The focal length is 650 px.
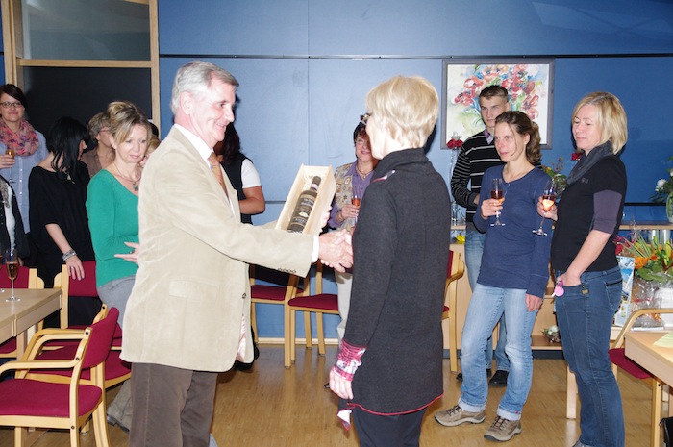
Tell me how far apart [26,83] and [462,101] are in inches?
152

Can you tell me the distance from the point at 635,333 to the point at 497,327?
2500mm

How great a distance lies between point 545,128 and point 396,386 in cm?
410

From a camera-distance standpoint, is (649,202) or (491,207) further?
(649,202)

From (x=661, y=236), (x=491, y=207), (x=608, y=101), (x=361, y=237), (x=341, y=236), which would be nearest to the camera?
(x=361, y=237)

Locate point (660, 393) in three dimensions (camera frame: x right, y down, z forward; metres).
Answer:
(1.66, 0.88, 3.36)

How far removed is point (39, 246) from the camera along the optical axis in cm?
458

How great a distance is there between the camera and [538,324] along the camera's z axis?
5348mm

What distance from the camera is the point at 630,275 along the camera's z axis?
3775mm

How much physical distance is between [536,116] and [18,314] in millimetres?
4349

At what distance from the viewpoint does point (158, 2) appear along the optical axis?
565 cm

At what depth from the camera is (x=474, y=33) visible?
18.5ft

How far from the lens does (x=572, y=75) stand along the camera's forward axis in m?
5.64

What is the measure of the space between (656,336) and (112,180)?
271cm

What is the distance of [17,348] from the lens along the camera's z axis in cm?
347

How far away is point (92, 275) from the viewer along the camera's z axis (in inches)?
163

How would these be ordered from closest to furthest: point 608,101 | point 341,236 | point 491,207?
point 341,236 → point 608,101 → point 491,207

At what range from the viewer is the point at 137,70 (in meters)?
5.76

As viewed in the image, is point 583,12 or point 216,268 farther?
point 583,12

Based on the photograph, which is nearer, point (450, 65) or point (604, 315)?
point (604, 315)

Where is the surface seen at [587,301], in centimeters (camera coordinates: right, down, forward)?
(123, 38, 320)

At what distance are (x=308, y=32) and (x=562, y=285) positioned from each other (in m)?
3.42

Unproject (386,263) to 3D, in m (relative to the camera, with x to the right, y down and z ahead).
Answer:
(0.16, 0.13, 2.05)
